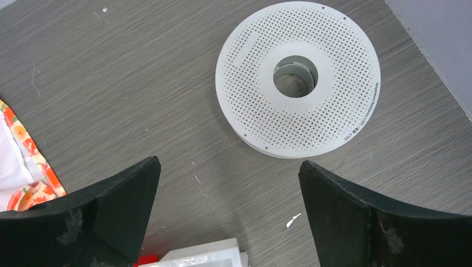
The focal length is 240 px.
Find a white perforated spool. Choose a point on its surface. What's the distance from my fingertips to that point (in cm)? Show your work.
Where the fingertips would meet: at (228, 165), depth ≈ 14.9 cm
White perforated spool: at (294, 128), depth ≈ 28.7 cm
Forward = object depth - fingertip depth = 28.7 - 14.9 = 13.8 cm
Right of the fingertips ≈ 7.6 cm
Down from the fingertips ≈ -2.8 cm
Distance = √(forward² + right² + down²) = √(13.8² + 7.6² + (-2.8)²) = 16.0 cm
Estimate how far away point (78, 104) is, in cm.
39.2
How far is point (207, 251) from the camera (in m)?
0.278
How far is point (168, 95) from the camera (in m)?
0.379
